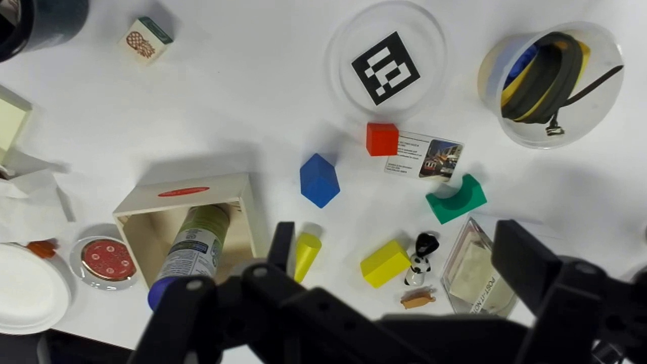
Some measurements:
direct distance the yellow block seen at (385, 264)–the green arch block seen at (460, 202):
0.12 meters
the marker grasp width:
0.06 meters
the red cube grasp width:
0.03 meters
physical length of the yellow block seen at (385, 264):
0.07 meters
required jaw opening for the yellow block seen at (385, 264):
0.04 meters
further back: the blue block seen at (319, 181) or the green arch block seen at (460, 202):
the green arch block
